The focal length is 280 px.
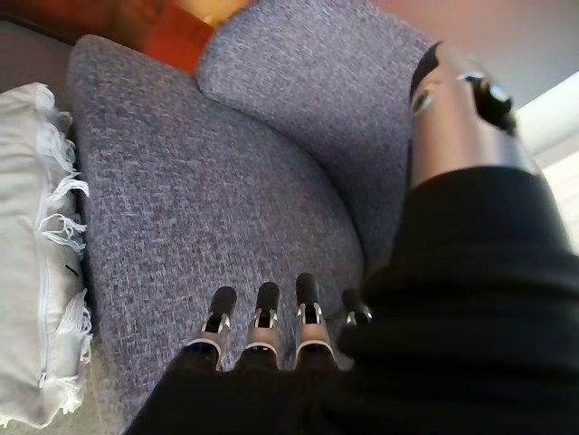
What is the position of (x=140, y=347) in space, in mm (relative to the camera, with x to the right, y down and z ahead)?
(-138, 124, 273)

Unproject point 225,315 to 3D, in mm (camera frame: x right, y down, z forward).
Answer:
(-23, 40, 116)

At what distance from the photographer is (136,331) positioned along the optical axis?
277 mm

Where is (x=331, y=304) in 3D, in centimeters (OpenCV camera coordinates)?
(8.4, 14.0, 46.8)

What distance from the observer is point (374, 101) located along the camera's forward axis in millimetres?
636

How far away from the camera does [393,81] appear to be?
61.4 centimetres

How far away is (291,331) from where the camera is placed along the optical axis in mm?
383

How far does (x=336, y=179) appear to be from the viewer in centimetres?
74.5

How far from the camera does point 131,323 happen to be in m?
0.279

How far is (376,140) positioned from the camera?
0.674 metres

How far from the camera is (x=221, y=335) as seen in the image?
0.103 metres

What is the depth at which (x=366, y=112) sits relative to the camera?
65.0cm
